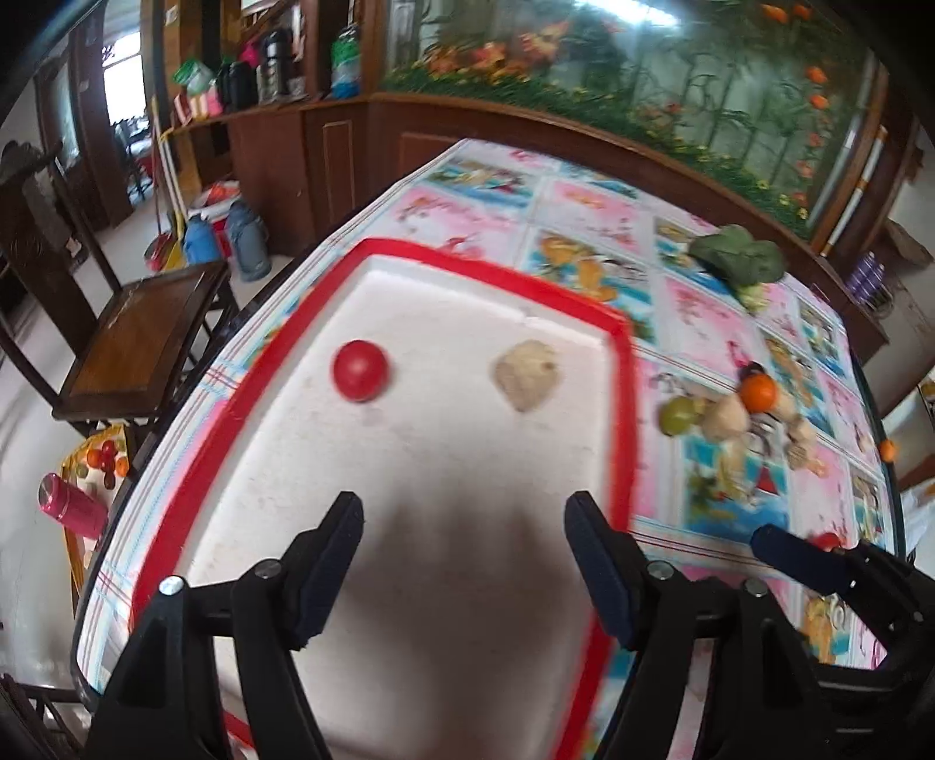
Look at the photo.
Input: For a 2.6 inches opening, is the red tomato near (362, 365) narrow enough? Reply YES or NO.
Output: YES
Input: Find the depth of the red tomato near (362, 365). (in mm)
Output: approx. 176 millimetres
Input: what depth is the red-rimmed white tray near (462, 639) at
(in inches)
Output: approx. 5.2 inches
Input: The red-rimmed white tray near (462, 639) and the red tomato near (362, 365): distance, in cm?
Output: approx. 13.9 centimetres
